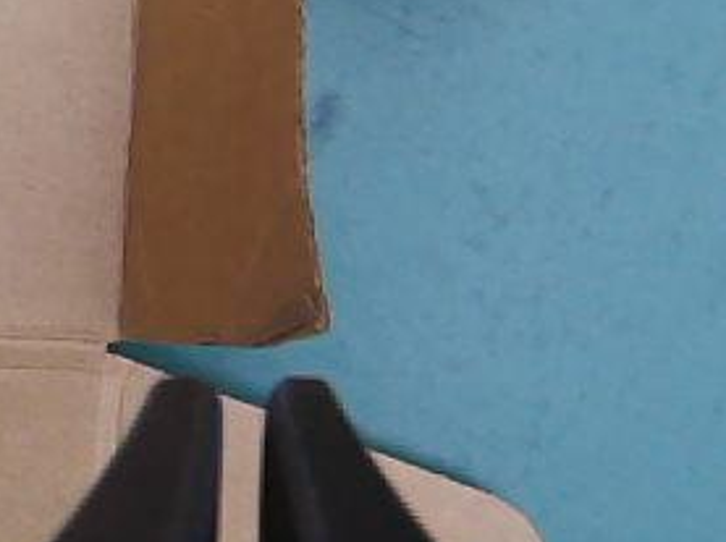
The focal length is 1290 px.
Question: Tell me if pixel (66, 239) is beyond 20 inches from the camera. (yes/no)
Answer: no

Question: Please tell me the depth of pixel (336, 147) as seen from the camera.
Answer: 11.4 inches

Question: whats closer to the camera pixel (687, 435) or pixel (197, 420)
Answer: pixel (197, 420)

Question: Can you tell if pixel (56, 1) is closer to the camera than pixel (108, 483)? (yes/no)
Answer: no

